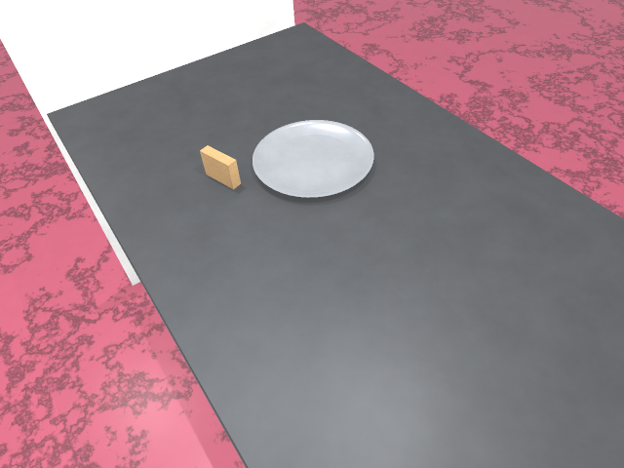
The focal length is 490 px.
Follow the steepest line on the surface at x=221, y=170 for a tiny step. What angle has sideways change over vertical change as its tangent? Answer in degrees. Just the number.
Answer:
0
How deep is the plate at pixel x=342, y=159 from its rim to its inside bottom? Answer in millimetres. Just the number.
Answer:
12
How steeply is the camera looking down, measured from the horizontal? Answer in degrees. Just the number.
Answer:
48
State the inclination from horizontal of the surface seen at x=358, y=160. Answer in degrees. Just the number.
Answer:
12
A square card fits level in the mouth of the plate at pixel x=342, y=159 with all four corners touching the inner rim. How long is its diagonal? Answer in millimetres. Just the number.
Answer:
220
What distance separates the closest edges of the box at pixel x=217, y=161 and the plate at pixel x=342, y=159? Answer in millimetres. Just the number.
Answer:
30
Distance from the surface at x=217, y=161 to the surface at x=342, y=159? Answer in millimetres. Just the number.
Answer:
232
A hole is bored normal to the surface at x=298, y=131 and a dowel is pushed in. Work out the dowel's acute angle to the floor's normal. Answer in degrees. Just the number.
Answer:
18
